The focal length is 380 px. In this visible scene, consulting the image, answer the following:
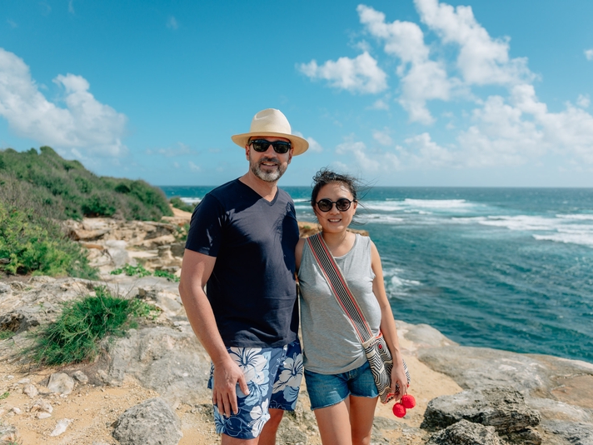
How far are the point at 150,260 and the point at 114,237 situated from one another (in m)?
2.25

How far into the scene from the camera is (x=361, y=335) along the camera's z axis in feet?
7.35

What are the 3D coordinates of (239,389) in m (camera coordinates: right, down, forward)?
(-0.30, 0.88, 2.02)

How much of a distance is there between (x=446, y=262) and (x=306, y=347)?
1925 centimetres

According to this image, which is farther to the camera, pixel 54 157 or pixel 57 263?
pixel 54 157

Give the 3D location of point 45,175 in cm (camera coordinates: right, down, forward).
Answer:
(-818, -154, 1264)

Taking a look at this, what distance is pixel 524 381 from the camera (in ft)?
18.3

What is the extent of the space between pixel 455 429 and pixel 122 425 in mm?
2596

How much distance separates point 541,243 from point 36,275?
2737 centimetres

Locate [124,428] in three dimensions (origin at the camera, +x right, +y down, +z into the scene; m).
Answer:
(-1.29, 1.55, 2.89)

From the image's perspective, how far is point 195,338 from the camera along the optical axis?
4273mm

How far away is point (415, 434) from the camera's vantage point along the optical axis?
3629 mm

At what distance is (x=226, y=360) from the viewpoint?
1.96 metres

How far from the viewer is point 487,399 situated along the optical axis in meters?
3.57

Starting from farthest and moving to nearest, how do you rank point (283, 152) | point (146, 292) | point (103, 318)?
point (146, 292) > point (103, 318) > point (283, 152)

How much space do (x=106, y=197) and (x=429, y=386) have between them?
1275cm

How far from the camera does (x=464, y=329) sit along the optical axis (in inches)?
436

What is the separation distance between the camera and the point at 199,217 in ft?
6.71

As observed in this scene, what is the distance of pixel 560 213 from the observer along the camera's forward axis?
50001mm

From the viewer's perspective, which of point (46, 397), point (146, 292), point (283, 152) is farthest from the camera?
point (146, 292)

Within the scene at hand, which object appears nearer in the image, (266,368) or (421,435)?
(266,368)

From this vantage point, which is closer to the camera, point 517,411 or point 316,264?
point 316,264

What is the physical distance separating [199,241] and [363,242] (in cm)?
105
